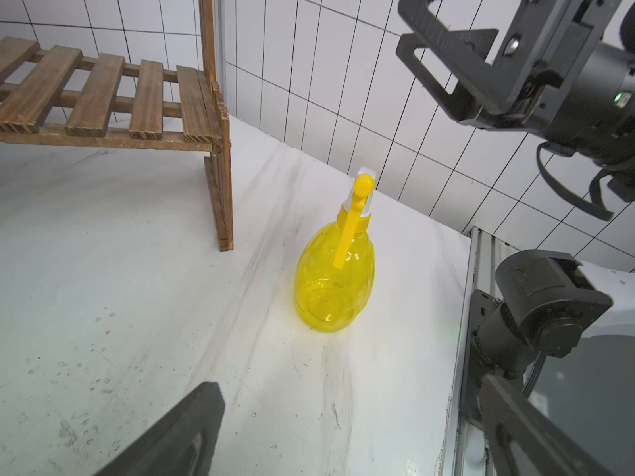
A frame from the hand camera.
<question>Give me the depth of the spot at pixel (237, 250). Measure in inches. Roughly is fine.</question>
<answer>It's 14 in away.</answer>
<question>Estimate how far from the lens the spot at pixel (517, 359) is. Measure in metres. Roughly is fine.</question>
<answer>Roughly 0.28 m.</answer>
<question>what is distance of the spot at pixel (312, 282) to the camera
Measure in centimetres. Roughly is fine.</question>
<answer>Looks like 27 cm.</answer>
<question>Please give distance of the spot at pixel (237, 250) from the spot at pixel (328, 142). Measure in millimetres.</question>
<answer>Roughly 372 mm in a straight line.</answer>
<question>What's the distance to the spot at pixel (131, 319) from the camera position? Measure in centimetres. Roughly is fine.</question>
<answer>I'd say 27 cm.</answer>
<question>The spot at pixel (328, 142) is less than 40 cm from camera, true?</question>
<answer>No.</answer>
